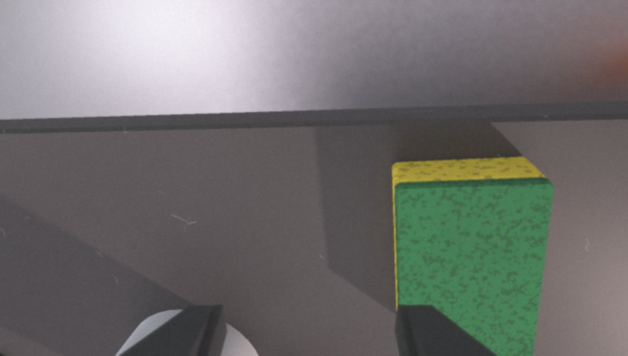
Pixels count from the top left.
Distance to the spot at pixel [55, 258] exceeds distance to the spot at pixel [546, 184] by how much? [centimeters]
9 cm
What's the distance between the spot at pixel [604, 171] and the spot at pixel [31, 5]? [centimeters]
101 cm
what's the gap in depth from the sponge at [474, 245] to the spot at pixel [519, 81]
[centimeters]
57 cm
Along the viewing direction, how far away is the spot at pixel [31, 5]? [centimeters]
81 cm
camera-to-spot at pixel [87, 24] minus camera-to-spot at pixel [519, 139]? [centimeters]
63 cm
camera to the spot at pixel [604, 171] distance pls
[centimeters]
18 cm
